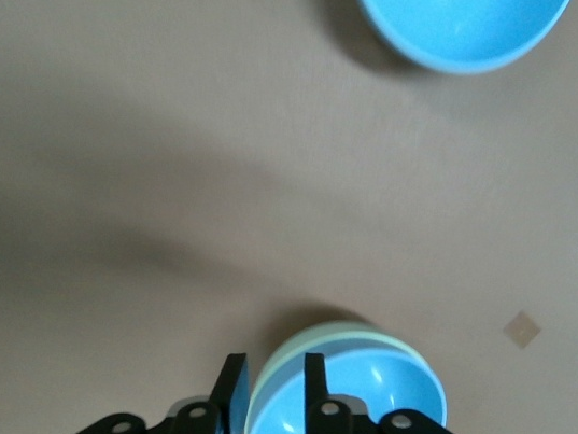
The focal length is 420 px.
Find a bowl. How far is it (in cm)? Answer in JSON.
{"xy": [461, 15], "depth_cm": 26.1}
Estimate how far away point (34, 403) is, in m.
0.30
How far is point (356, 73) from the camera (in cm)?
27.9
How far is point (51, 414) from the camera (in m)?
0.31
